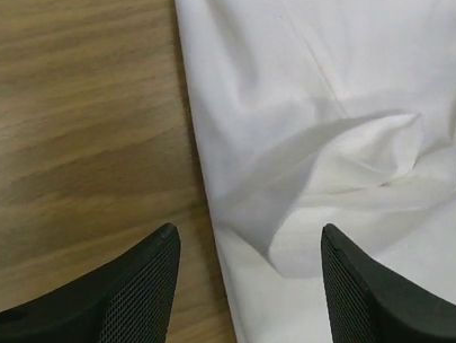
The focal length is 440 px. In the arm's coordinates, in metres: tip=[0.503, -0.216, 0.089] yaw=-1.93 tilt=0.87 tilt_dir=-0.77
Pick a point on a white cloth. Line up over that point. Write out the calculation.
White cloth: pixel (380, 73)
Where the gripper would land: (191, 204)
Offset right in the image ≈ 0.098 m
Offset up in the image ≈ 0.064 m
Image right, in the arm's axes = (cos(yaw), sin(yaw)) = (cos(-1.93), sin(-1.93)) = (-0.352, -0.936)
Image up, in the arm's axes = (-sin(yaw), cos(yaw)) = (0.936, -0.352)
Move = offset right × image right + offset up × image up = 0.098 × (-0.352, -0.936) + 0.064 × (0.936, -0.352) = (0.025, -0.114) m
Target = tip + move = (0.503, -0.216) + (0.025, -0.114) = (0.528, -0.330) m
Length of the move = √(0.025² + (-0.114)²) = 0.117 m
Lined up to begin with (within 0.02 m)? 0.117 ≥ 0.02, so no
